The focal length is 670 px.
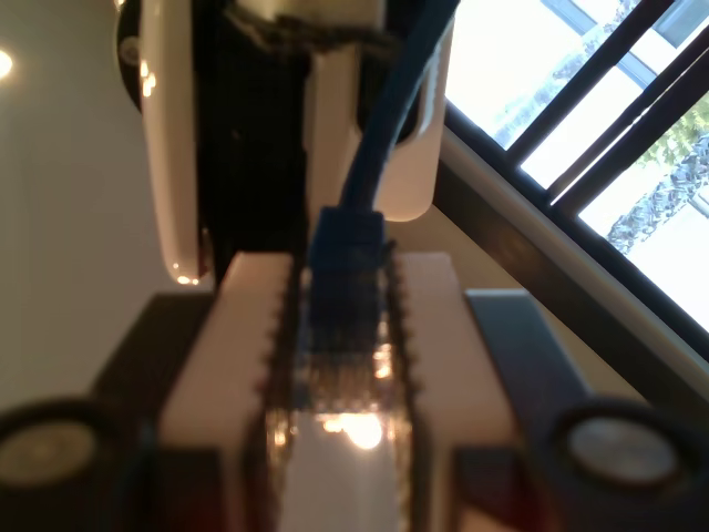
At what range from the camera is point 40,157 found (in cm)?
186.1

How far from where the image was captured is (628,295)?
266.6 cm

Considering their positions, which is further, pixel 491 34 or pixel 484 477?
pixel 491 34

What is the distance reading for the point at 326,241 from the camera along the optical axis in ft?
0.402

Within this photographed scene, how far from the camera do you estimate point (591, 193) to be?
2.618 meters

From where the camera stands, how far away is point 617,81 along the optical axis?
2.510 metres

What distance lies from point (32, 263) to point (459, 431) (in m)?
1.977

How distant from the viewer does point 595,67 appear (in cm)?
250.0

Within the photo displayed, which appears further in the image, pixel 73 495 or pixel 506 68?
pixel 506 68

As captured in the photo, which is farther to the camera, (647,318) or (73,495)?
(647,318)

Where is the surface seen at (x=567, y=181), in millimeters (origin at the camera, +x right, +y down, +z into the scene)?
(841, -348, 2641)

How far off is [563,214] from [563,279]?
10.21 inches

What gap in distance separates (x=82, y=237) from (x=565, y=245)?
5.850 feet

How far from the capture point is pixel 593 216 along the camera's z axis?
8.982ft

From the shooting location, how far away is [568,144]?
261.4cm

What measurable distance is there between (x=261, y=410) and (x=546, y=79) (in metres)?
2.727

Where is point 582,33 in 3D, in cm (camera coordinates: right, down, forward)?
(85.2, -87.6, 251.9)

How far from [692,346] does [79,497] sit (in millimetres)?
3037

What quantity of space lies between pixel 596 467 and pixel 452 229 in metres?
2.729

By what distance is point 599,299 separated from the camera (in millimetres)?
2661

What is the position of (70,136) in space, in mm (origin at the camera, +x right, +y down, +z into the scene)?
(-777, -369, 1876)
